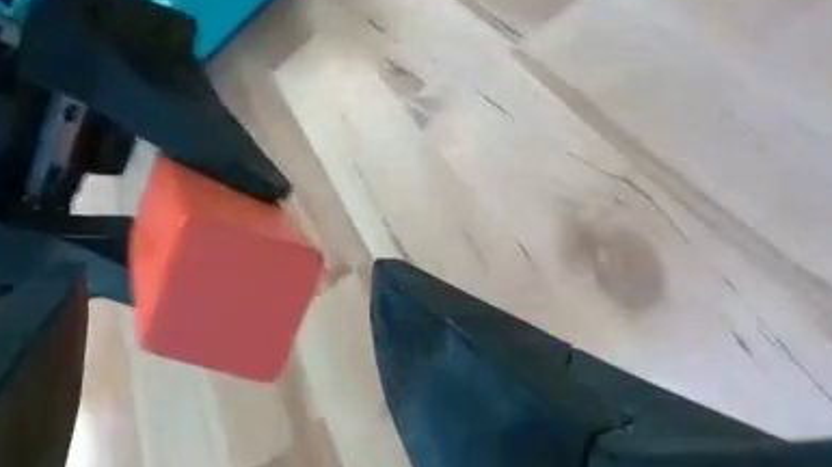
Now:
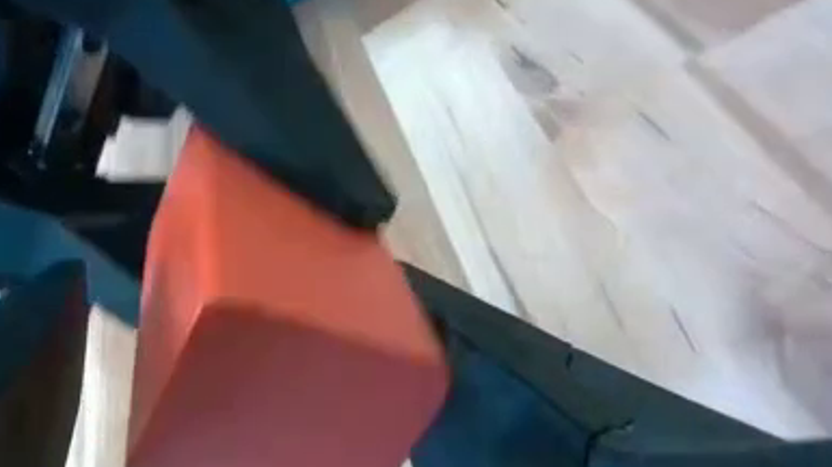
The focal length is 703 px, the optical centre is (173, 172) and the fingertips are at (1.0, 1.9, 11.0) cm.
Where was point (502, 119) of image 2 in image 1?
[385, 119]
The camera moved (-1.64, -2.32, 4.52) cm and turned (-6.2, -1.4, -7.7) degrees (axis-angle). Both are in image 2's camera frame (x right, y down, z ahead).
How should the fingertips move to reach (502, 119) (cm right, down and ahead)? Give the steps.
Same point in image 1: (385, 119)
Lens distortion: small
Without the rotation = (385, 119) rotated by (6.2, 1.4, 7.7) degrees = (417, 72)
Disparity in x = 417 - 502 = -85 px
Pixels from centre = 417 - 173 = 244 px
Depth = (focal length * move right - pixels from centre * move ahead) / disparity = (703 * (-1.64) - 244 * 4.52) / (-85) = (-1152.92 - 1102.88) / (-85) = -2255.8 / (-85) = 26.5 cm
Right of the camera = (x - centre x) * depth / focal length = (502 - 173) * 26.5 / 703 = 12.4 cm
Down from the camera = (y - centre y) * depth / focal length = (119 - 172) * 26.5 / 703 = -2.0 cm
Offset = (right, down, depth) - fingertips = (12.4, -2.0, 26.5) - (1.0, 1.9, 11.0) = (11.4, -3.9, 15.5) cm
Is that point where the fingertips would close? no
